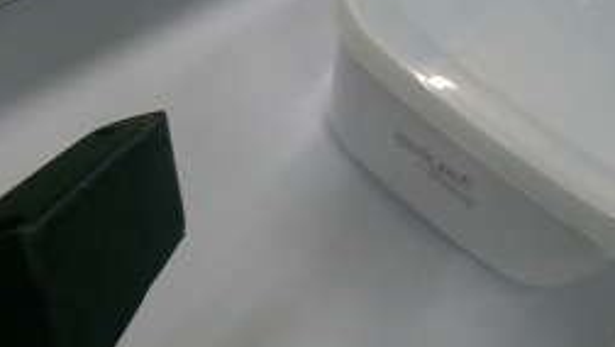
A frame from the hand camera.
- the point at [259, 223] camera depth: 170 millimeters.
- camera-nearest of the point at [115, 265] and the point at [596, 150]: The point at [115, 265].
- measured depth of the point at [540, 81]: 121 millimeters.
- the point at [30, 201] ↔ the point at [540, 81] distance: 106 millimeters.
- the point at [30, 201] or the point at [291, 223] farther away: The point at [291, 223].
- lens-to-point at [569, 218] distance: 113 millimeters.
